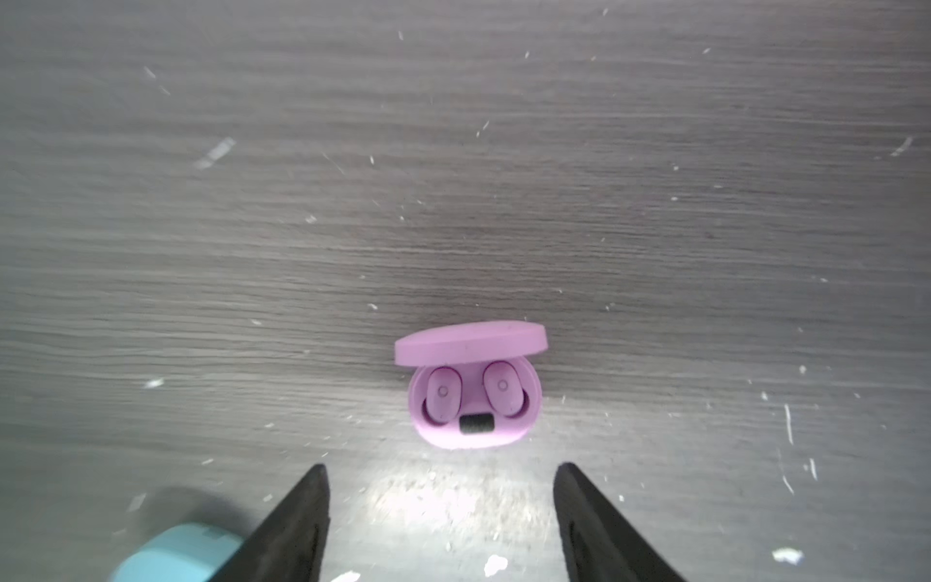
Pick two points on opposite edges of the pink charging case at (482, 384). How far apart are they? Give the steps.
True size: about 5.6 cm
Opposite edges: (408, 393), (539, 378)
Apparent size = sqrt((539 - 408)^2 + (393 - 378)^2) = 132 px
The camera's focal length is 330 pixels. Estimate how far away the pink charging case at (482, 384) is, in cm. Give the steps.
Depth = focal length * true size / apparent size = 330 * 5.6 / 132 = 14.0 cm
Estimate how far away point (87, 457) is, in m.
0.169
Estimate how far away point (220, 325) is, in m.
0.168
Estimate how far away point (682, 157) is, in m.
0.160
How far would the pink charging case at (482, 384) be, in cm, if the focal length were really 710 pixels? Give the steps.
Depth = focal length * true size / apparent size = 710 * 5.6 / 132 = 30.1 cm
